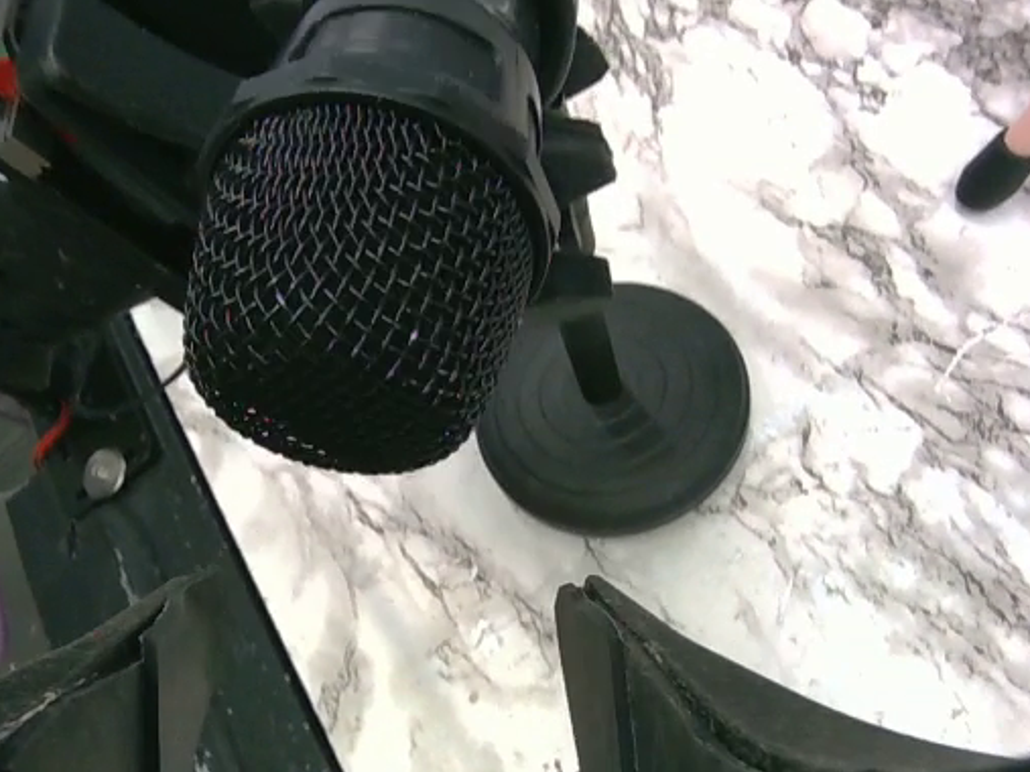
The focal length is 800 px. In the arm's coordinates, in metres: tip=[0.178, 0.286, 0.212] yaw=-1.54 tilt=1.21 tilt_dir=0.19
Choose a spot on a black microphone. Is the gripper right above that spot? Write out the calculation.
Black microphone: at (380, 228)
Spot straight below the gripper: (603, 670)
Gap right in the image ~ 0.031 m, after correcting for the viewing angle (in raw pixels, the point is left of the landing spot)
Gap up in the image ~ 0.027 m
Image right, in the arm's axes = (cos(yaw), sin(yaw)) = (cos(-1.54), sin(-1.54)) = (0.031, -1.000)
Image up, in the arm's axes = (-sin(yaw), cos(yaw)) = (1.000, 0.031)
Move = gap right * image right + gap up * image up = 0.031 * (0.031, -1.000) + 0.027 * (1.000, 0.031) = (0.028, -0.030) m
New position = tip + move = (0.178, 0.286) + (0.028, -0.030) = (0.206, 0.256) m
Length of the move = sqrt(0.028**2 + (-0.030)**2) = 0.041 m
Lined up (within 0.02 m)? 0.041 >= 0.02, so no
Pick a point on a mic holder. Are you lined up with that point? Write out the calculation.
Mic holder: at (614, 421)
Spot straight below the gripper: (603, 670)
Gap right in the image ~ 0.017 m
Gap up in the image ~ 0.097 m
Image right, in the arm's axes = (cos(yaw), sin(yaw)) = (cos(-1.54), sin(-1.54)) = (0.031, -1.000)
Image up, in the arm's axes = (-sin(yaw), cos(yaw)) = (1.000, 0.031)
Move = gap right * image right + gap up * image up = 0.017 * (0.031, -1.000) + 0.097 * (1.000, 0.031) = (0.098, -0.014) m
New position = tip + move = (0.178, 0.286) + (0.098, -0.014) = (0.276, 0.272) m
Length of the move = sqrt(0.098**2 + (-0.014)**2) = 0.099 m
Lined up (within 0.02 m)? 0.099 >= 0.02, so no
